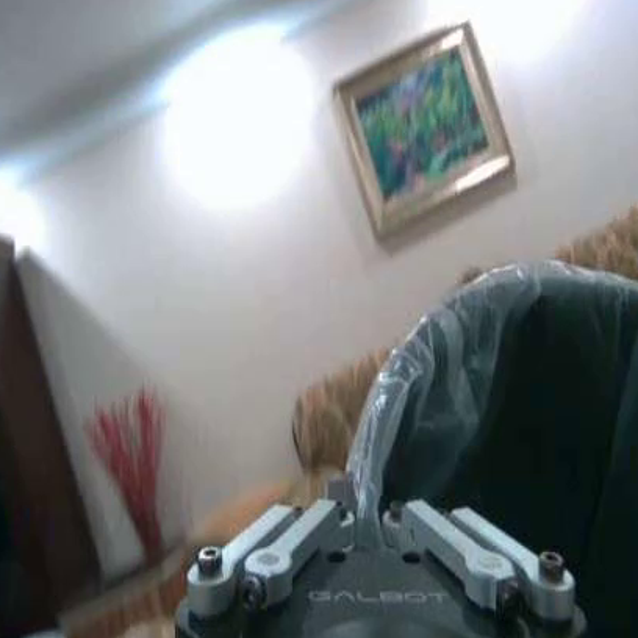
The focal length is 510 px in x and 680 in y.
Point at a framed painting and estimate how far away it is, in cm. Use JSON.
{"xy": [421, 121], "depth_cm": 269.9}
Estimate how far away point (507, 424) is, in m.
0.301
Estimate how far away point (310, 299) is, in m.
2.667
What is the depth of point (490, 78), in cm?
272.1
